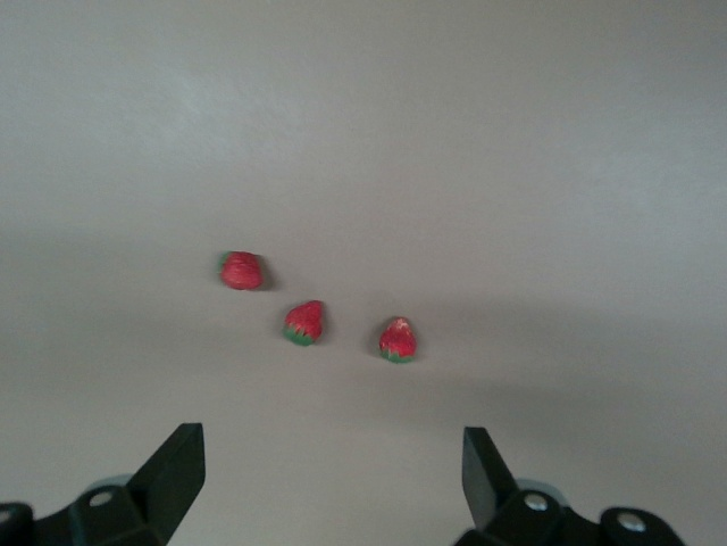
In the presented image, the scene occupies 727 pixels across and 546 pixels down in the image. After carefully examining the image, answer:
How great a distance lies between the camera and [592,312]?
37.0 centimetres

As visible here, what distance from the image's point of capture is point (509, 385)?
1.255 feet

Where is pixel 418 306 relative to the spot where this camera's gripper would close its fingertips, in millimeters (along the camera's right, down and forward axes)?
(55, -33, 209)

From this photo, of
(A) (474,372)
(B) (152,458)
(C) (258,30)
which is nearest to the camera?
(B) (152,458)

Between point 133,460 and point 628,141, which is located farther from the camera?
point 133,460

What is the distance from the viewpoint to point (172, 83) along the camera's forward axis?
346 millimetres

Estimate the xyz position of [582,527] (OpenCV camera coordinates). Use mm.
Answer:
(50, 59, 101)

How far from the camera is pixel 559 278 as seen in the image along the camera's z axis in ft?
1.200

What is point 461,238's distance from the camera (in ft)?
1.188

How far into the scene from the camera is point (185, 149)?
35.4cm

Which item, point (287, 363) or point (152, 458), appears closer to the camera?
point (152, 458)

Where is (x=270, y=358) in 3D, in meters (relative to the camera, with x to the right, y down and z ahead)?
(-0.083, 0.073, 0.383)

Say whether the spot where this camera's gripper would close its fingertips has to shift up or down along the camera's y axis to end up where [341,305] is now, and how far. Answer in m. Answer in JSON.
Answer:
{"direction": "up", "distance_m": 0.034}

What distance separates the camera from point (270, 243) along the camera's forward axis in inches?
14.41

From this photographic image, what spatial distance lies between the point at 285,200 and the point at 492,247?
0.571 feet

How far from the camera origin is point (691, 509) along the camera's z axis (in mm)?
398

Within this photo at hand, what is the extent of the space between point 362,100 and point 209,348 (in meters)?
0.245

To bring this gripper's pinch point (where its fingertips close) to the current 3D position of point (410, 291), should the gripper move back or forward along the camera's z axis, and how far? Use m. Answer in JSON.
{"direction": "forward", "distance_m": 0.207}

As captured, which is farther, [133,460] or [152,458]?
[133,460]

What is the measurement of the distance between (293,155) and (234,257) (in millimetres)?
94

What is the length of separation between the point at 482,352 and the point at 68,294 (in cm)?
36.0

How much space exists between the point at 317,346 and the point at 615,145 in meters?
0.293

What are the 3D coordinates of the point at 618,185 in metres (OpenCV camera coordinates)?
(0.203, -0.072, 0.352)

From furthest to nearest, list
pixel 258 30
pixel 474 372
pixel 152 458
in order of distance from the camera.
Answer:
pixel 474 372 → pixel 258 30 → pixel 152 458

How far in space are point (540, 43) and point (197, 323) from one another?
0.358 m

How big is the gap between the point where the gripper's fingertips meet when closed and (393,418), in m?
0.238

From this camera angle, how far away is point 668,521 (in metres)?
0.401
